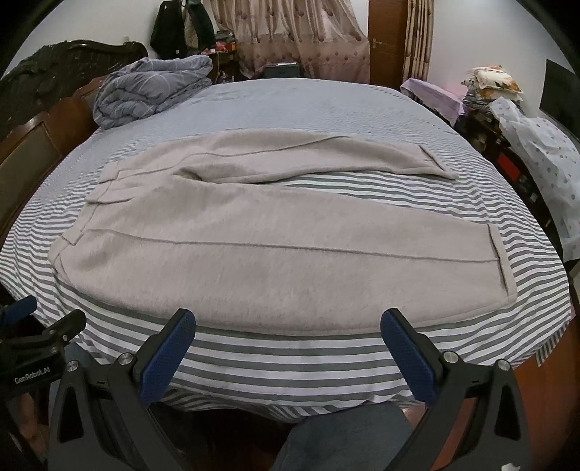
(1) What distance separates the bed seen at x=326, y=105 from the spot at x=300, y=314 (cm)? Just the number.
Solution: 74.3
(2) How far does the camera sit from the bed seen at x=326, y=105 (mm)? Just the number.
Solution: 673
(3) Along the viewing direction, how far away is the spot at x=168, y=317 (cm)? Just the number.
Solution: 21.9
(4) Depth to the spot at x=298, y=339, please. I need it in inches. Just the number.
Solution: 8.6
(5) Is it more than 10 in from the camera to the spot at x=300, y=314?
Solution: no
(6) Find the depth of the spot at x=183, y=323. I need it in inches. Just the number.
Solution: 3.7
